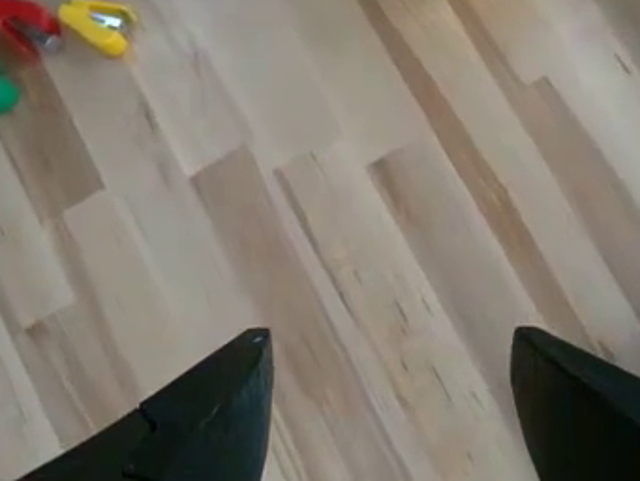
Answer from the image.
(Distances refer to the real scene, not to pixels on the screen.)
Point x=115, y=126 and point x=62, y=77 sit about 4.5 cm from each other.
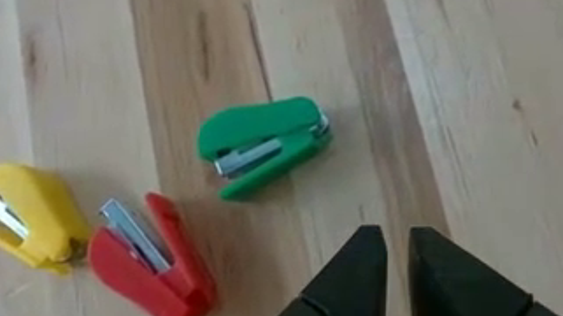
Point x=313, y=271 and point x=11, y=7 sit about 15.1 cm from each other.
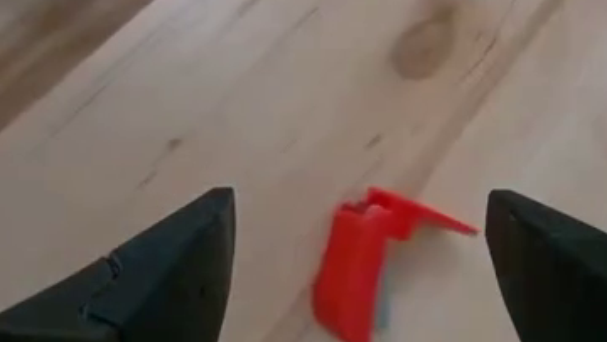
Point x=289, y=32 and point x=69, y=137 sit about 6.5 cm from each other.
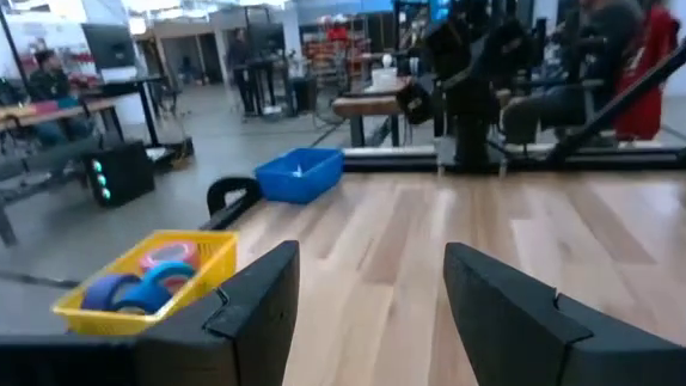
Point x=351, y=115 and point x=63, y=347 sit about 179.0 cm from each other.
